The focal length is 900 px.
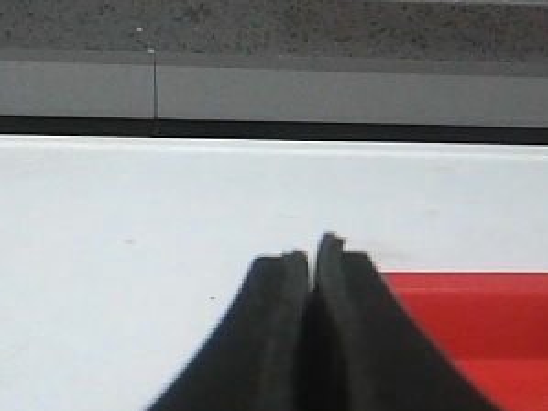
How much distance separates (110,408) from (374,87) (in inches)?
10.83

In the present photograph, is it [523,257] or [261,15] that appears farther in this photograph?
[261,15]

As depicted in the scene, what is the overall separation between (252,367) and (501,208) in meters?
0.440

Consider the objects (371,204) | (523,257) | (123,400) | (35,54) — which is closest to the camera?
(123,400)

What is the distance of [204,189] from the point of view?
51.7 cm

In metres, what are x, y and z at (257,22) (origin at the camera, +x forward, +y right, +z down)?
(0.530, -0.010, -0.109)

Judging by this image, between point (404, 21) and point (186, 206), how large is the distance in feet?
0.561

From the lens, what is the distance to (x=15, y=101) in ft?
1.852

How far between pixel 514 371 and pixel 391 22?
22.9 centimetres

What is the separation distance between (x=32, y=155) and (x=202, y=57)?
0.117 m

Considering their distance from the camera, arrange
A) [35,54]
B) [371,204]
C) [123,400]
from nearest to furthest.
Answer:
1. [123,400]
2. [371,204]
3. [35,54]

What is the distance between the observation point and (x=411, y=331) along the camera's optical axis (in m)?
0.099

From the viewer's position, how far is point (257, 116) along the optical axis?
0.573 m

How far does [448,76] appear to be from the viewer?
21.97 inches

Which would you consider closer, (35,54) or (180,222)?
(180,222)

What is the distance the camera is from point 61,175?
1.724 ft

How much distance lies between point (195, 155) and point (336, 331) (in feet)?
1.498

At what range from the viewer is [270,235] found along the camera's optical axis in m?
0.480

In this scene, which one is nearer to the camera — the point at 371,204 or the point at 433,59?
the point at 371,204

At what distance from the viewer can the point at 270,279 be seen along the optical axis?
0.115 m

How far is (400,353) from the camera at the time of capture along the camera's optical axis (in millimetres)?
93

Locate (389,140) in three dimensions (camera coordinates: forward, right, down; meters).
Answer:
(0.586, 0.076, -0.042)

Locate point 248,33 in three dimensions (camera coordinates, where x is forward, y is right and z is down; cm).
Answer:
(53.5, -1.6, -10.3)
